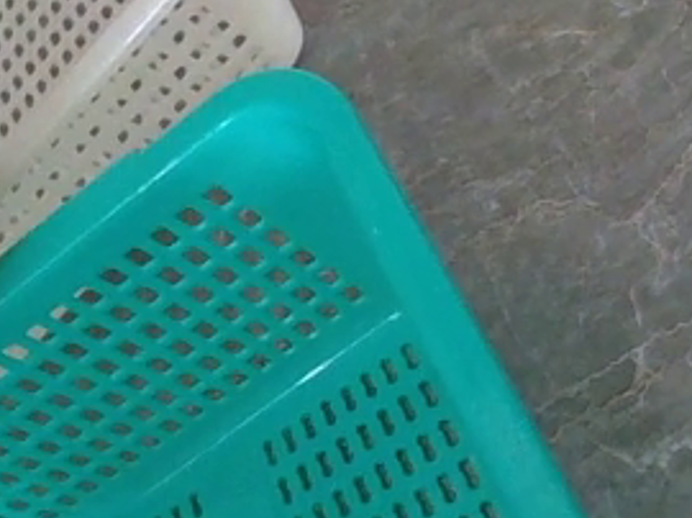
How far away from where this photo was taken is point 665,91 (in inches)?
12.77

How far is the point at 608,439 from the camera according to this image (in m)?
0.304

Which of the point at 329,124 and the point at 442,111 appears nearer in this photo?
the point at 329,124

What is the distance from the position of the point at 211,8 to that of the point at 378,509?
173mm

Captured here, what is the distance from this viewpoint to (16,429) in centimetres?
34.6

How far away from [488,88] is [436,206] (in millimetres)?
47

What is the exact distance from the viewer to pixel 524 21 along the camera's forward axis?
361 mm

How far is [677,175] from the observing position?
31.4 cm

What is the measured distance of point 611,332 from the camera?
0.312 m

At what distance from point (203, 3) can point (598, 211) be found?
145 mm

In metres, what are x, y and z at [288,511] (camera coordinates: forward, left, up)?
(0.352, 0.019, -0.087)

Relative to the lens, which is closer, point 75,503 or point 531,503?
point 531,503

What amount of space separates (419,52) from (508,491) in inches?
8.50

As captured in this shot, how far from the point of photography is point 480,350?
0.717 feet

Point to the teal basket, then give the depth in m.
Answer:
[219, 380], 0.355 m

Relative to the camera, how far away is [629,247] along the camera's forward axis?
1.038 ft

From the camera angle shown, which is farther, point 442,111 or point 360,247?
point 442,111

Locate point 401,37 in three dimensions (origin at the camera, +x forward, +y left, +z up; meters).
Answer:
(0.388, -0.022, 0.087)
